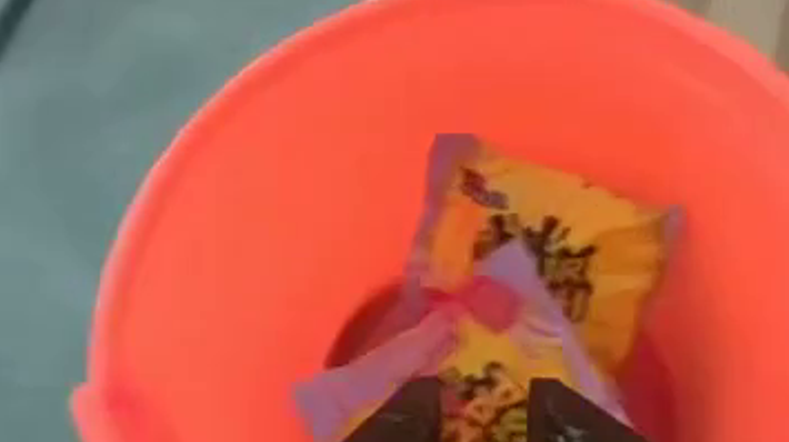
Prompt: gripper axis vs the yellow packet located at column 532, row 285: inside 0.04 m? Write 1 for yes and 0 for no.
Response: 1

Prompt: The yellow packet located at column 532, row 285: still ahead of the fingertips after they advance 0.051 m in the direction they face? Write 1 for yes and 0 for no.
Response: 1

